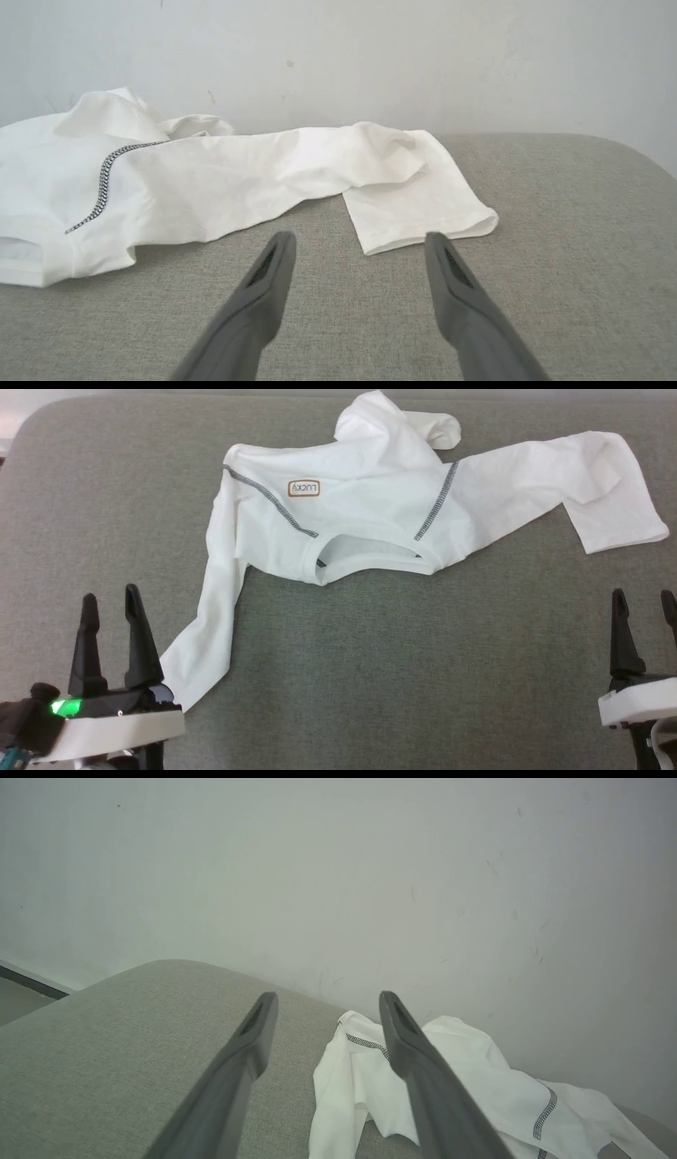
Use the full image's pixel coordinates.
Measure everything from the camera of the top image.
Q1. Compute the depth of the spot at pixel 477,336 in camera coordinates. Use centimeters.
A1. 7.1

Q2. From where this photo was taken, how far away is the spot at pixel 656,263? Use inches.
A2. 8.6

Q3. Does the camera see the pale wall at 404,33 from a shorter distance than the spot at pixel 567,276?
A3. No.

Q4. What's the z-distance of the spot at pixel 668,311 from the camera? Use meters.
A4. 0.189

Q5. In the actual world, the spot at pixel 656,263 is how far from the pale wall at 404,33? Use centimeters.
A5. 35.4

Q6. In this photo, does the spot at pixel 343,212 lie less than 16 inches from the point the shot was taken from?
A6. Yes.

